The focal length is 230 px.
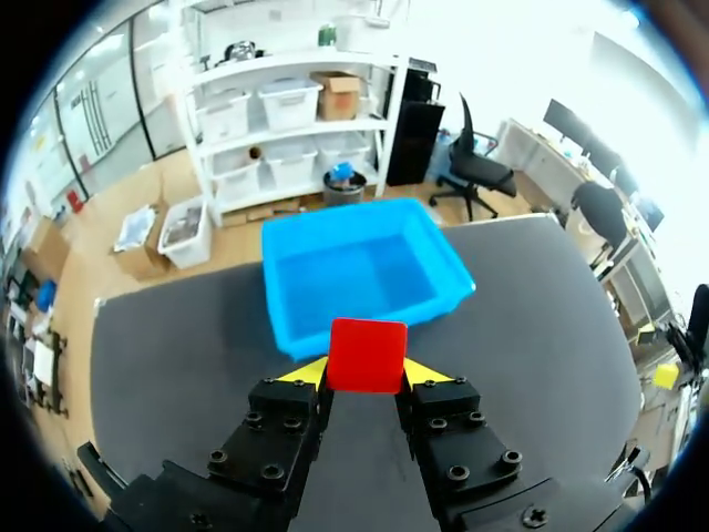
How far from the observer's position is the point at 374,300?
0.314 m

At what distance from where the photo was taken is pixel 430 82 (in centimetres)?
115.1

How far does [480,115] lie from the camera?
1.634 meters

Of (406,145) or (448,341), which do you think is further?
(406,145)

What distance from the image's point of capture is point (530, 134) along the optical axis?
155.3cm

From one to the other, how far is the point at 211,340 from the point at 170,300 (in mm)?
110

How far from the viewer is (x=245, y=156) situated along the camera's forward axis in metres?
1.116

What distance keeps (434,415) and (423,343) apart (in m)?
0.226

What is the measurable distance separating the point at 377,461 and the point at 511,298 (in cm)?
32.4

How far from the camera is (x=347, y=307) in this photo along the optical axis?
0.994 ft

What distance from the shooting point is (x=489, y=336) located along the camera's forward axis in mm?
299

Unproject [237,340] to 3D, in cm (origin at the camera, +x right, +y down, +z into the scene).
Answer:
(-16.2, 8.9, 25.7)

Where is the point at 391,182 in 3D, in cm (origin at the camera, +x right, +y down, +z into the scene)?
(20.4, -67.3, 167.4)

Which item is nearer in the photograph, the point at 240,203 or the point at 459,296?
the point at 459,296

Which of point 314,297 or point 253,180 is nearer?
point 314,297

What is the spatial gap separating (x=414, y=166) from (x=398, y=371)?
5.756 ft

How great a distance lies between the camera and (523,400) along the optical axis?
0.790 ft
